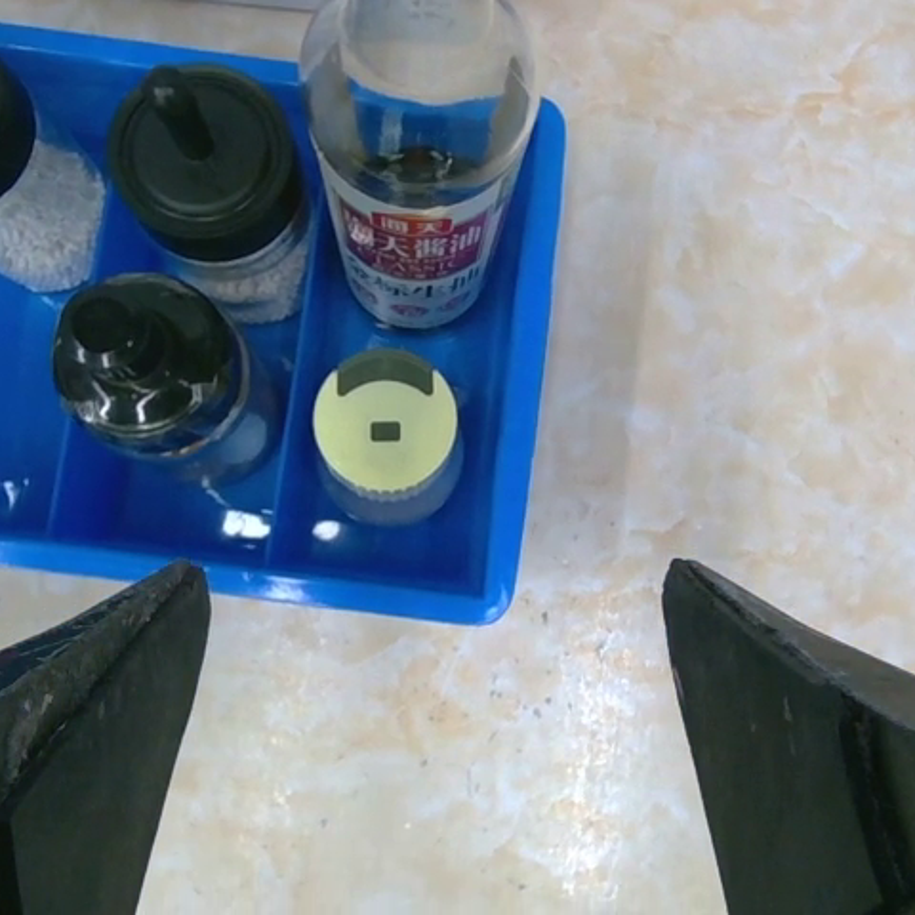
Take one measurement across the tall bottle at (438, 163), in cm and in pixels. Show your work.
Actual size ≈ 5.3 cm
Opposite edges: (323, 163), (517, 163)
Size in pixels = 517 - 323 = 194 px
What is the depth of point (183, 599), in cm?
13.2
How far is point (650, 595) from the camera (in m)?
0.379
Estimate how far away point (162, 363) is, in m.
0.255
